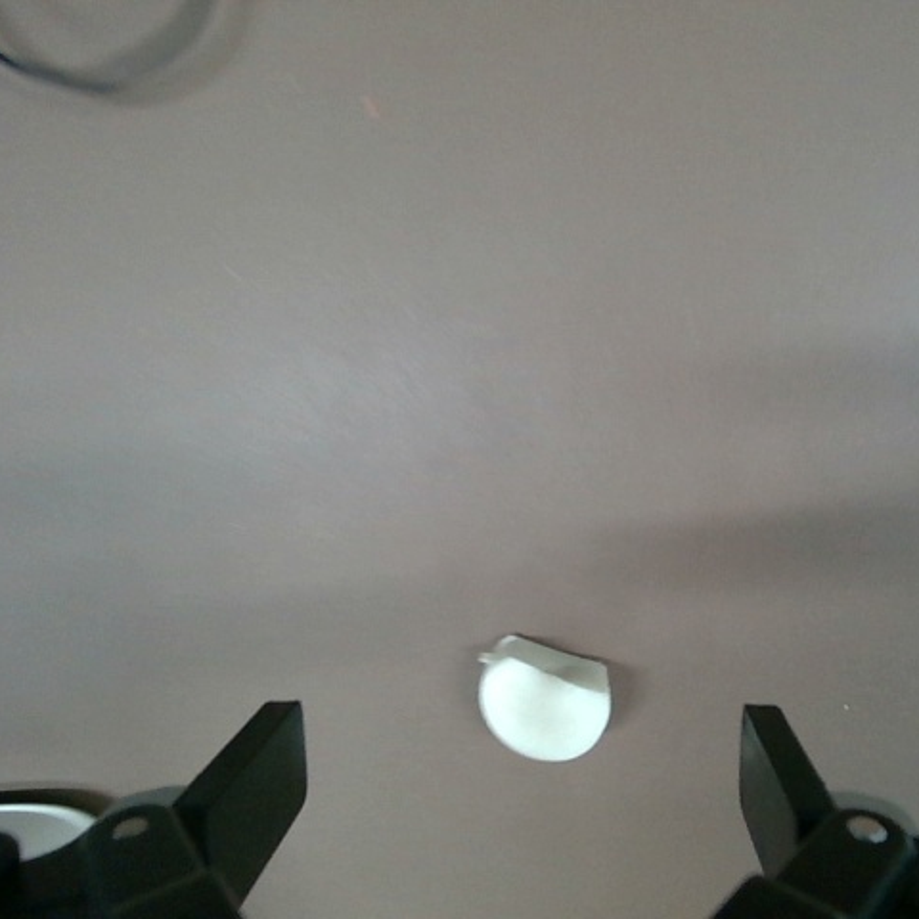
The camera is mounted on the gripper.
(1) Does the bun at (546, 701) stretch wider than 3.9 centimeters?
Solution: yes
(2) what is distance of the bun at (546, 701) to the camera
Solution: 34 centimeters
